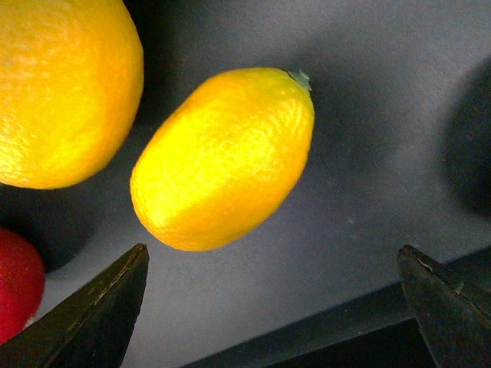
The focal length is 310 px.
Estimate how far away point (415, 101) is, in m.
0.12
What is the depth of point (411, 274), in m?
0.09
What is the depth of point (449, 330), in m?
0.08
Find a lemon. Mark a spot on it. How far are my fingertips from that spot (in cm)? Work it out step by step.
Where the fingertips would meet: at (269, 256), depth ≈ 10.0 cm
Lemon: at (222, 162), depth ≈ 9.1 cm
Ahead = object depth - fingertip depth = 9.1 - 10.0 = -0.9 cm
Right of the fingertips ≈ -1.4 cm
Down from the fingertips ≈ -3.0 cm
Straight-line distance = sqrt(ahead^2 + right^2 + down^2) = sqrt((-0.9)^2 + (-1.4)^2 + (-3.0)^2) = 3.4 cm
